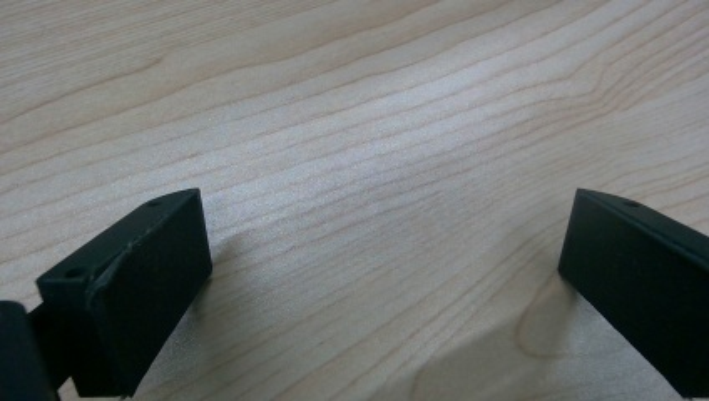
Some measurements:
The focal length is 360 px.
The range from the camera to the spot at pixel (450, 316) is 0.092 metres.
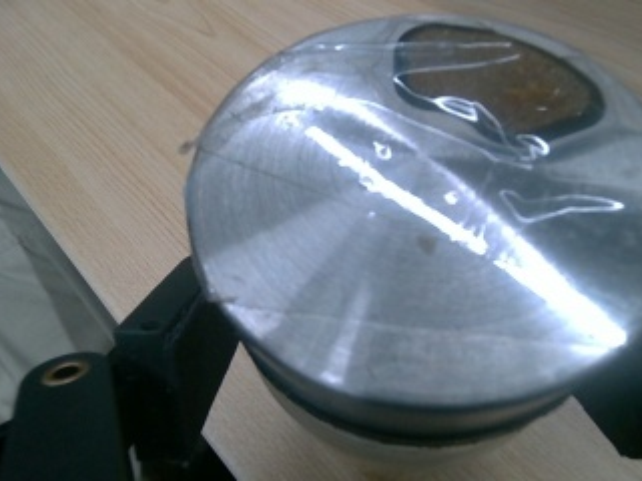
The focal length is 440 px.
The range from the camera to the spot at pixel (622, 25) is 0.280 metres.
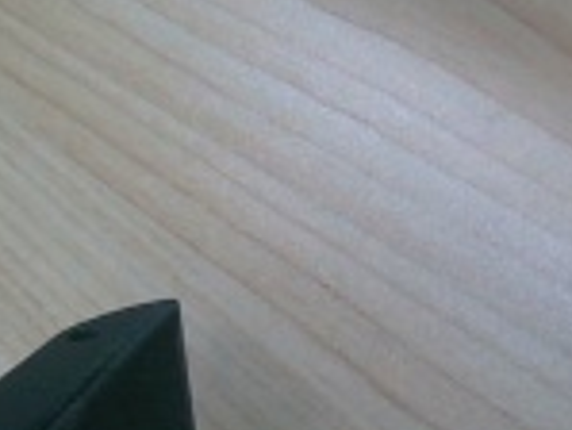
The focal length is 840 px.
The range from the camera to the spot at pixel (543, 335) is 0.109 metres.
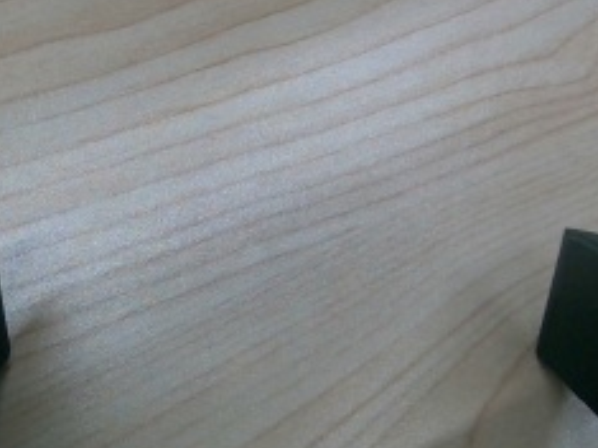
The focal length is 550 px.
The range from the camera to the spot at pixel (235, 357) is 0.095 metres.
